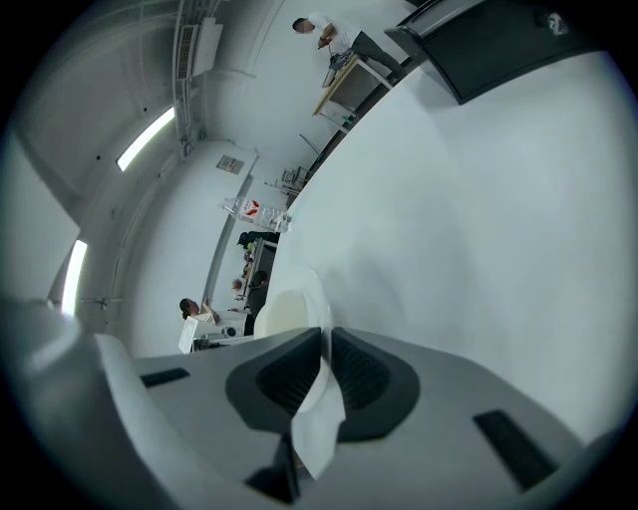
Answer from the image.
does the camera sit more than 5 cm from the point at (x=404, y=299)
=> yes
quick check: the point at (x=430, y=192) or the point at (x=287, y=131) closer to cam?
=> point at (x=430, y=192)
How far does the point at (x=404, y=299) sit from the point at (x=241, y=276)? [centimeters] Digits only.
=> 270.1
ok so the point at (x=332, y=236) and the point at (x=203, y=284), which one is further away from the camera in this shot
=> point at (x=203, y=284)
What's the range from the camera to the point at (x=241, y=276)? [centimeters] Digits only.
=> 235.9
